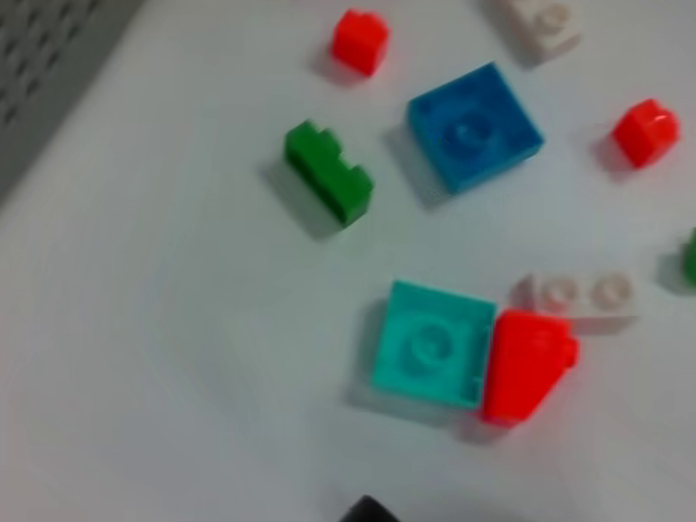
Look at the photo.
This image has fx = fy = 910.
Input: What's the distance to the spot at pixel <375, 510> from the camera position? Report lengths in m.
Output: Approximately 0.228 m.
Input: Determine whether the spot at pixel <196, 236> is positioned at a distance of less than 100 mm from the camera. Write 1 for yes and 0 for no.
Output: 0
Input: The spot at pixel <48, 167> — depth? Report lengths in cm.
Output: Roughly 28.6 cm.
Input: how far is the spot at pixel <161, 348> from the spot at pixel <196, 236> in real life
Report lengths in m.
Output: 0.037 m
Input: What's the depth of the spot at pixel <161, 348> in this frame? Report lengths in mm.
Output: It's roughly 269 mm from the lens.
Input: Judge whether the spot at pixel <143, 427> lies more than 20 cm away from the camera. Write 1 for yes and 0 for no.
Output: 1
